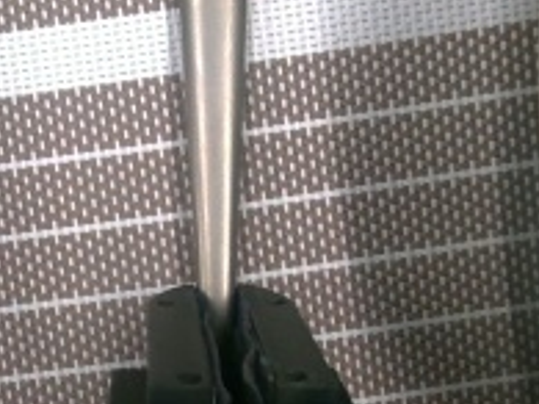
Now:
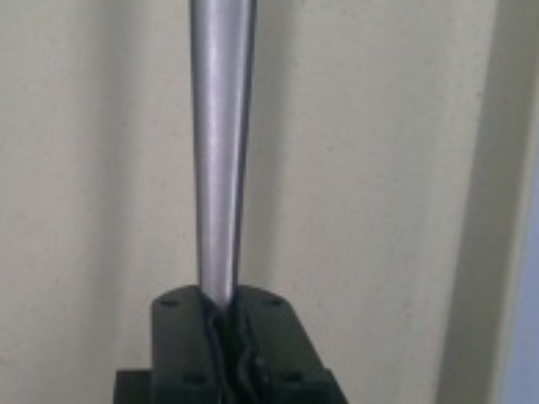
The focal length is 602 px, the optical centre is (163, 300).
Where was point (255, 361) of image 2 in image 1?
on the gripper
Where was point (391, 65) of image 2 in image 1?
out of view
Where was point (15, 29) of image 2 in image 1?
out of view
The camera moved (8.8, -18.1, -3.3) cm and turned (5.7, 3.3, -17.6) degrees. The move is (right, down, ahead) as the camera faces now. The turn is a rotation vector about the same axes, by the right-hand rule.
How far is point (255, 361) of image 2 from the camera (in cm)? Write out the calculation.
Match in image 1: it moves with the camera, so can't triangulate
Estimated depth ≈ 8.3 cm
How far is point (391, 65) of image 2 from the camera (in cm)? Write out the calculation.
Match in image 1: out of view, so can't triangulate
Estimated depth ≈ 14.6 cm
